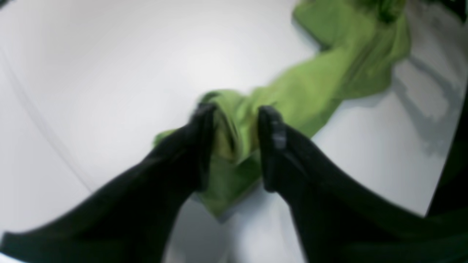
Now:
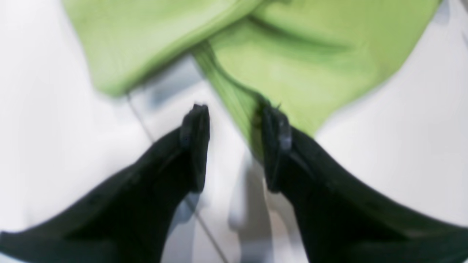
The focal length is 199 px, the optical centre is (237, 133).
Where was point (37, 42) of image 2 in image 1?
[63, 172]
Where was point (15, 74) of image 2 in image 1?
[53, 192]
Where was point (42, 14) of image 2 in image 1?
[64, 155]
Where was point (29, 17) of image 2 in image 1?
[56, 159]
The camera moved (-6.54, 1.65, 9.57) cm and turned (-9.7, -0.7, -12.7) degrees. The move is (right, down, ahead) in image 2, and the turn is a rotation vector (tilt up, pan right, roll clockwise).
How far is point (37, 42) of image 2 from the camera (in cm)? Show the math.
Same point in image 1: (63, 172)
Lens distortion: too large to triangulate
Depth ≈ 11.0 cm
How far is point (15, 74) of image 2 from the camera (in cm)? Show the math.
Same point in image 1: (53, 192)
Lens distortion: too large to triangulate
Depth ≈ 10.5 cm
